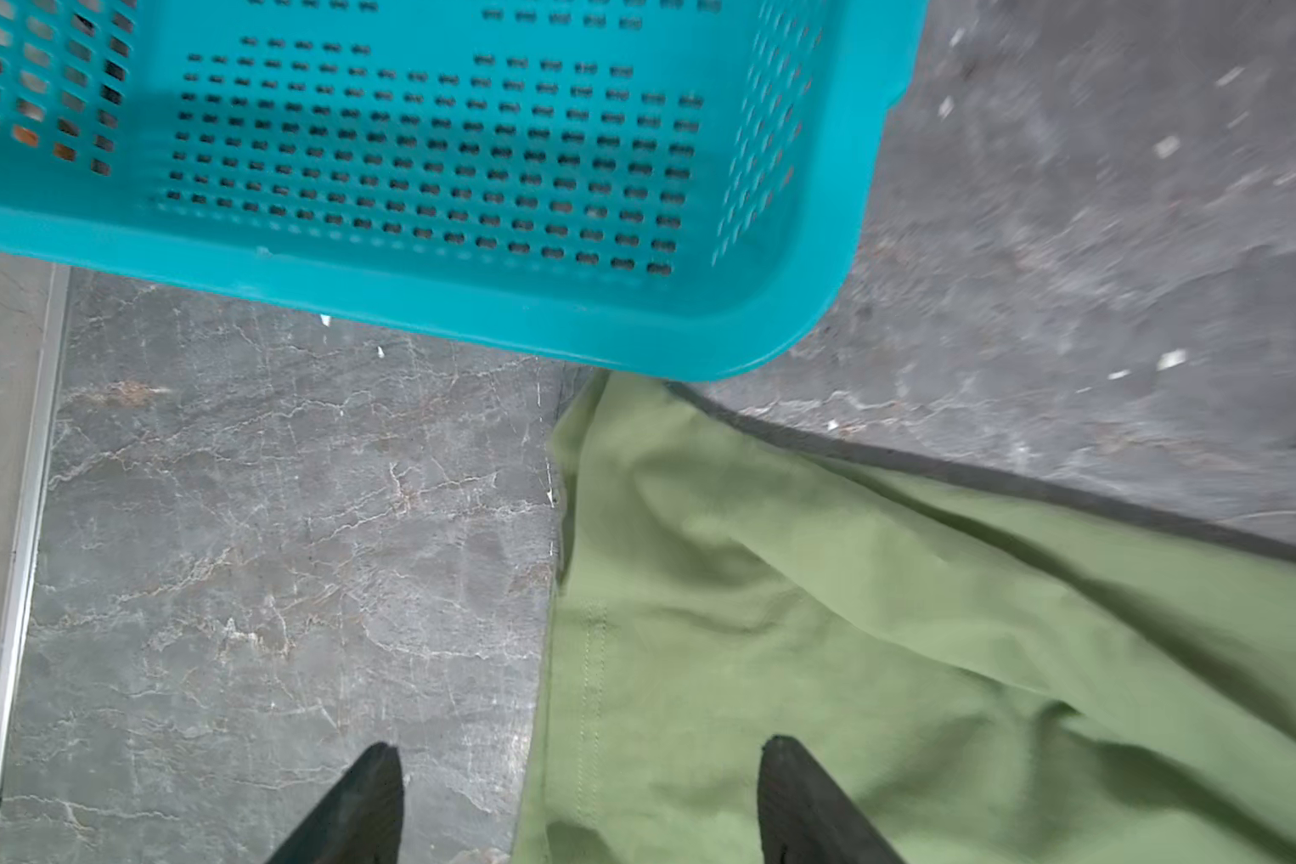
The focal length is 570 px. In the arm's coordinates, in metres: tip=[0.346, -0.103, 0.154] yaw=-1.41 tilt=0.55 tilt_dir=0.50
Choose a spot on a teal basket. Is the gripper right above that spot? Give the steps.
Teal basket: at (383, 281)
Where the gripper would land: (642, 613)
Gap right in the image ≈ -0.056 m
Gap up in the image ≈ 0.097 m
Image right, in the arm's axes = (cos(yaw), sin(yaw)) = (cos(-1.41), sin(-1.41)) = (0.160, -0.987)
Image up, in the arm's axes = (-sin(yaw), cos(yaw)) = (0.987, 0.160)
Move = gap right × image right + gap up × image up = -0.056 × (0.160, -0.987) + 0.097 × (0.987, 0.160) = (0.087, 0.071) m
Target = tip + move = (0.346, -0.103) + (0.087, 0.071) = (0.433, -0.032) m
Length of the move = √(0.087² + 0.071²) = 0.112 m
Lined up (within 0.02 m)? 0.112 ≥ 0.02, so no
